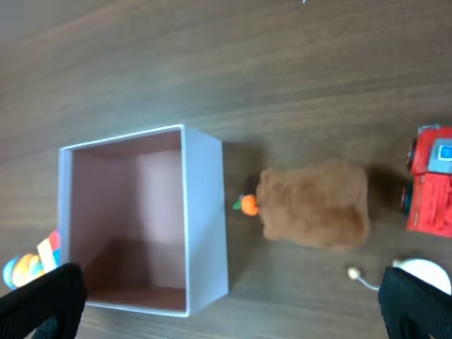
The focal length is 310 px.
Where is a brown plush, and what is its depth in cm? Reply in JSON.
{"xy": [313, 196], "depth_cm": 27.0}
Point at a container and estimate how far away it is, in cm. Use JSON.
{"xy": [143, 222], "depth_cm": 43.9}
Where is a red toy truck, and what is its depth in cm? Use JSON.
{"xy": [446, 194], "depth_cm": 23.5}
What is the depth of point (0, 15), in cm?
55.5
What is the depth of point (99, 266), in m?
0.422
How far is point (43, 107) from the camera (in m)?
0.567
